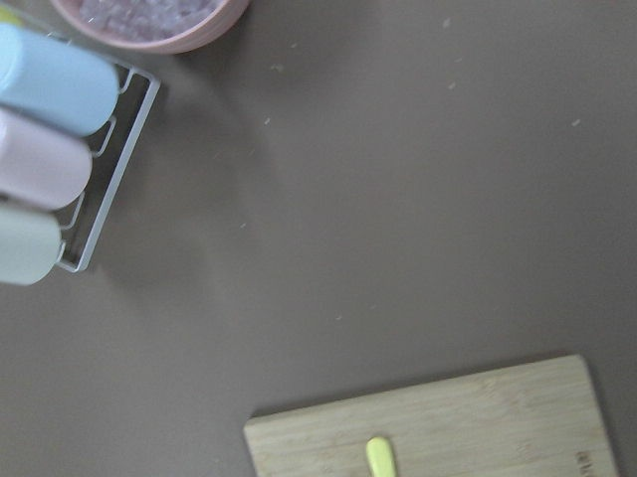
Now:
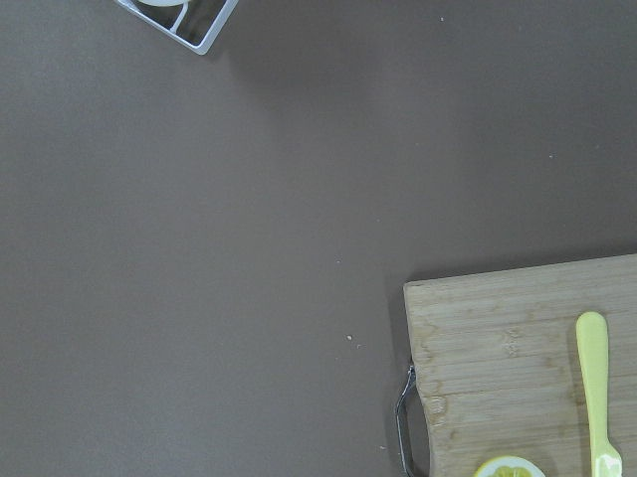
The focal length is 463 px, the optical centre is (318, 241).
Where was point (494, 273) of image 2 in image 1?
[304, 412]
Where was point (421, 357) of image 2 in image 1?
[262, 475]
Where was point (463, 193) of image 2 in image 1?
[279, 350]
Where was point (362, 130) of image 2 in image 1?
[201, 311]
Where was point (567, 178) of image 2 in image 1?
[354, 331]
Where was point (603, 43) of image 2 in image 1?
[366, 224]
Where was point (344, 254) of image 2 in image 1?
[204, 402]
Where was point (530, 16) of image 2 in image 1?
[308, 211]
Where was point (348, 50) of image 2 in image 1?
[182, 253]
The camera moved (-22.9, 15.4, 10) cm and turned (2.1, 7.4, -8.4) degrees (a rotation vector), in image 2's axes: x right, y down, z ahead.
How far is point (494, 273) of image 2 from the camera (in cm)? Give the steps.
In image 1: (304, 412)
Lens distortion: small
Without the rotation = (304, 412) rotated by (-2.1, -7.4, 8.4) degrees = (216, 426)
Disparity in x = 216 − 494 = -278 px
Pixels from centre = 216 − 318 = -102 px
Depth = (focal length × move right − pixels from centre × move ahead) / disparity = (463 × (-22.9) − (-102) × 10) / (-278) = (-10602.7 − (-1020)) / (-278) = -9582.7 / (-278) = 34.5 cm
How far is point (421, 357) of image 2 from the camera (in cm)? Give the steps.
In image 1: (262, 475)
Lens distortion: small
Without the rotation = (262, 475) rotated by (-2.1, -7.4, 8.4) degrees = (161, 488)
Disparity in x = 161 − 421 = -260 px
Pixels from centre = 161 − 318 = -157 px
Depth = (focal length × move right − pixels from centre × move ahead) / disparity = (463 × (-22.9) − (-157) × 10) / (-260) = (-10602.7 − (-1570)) / (-260) = -9032.7 / (-260) = 34.7 cm
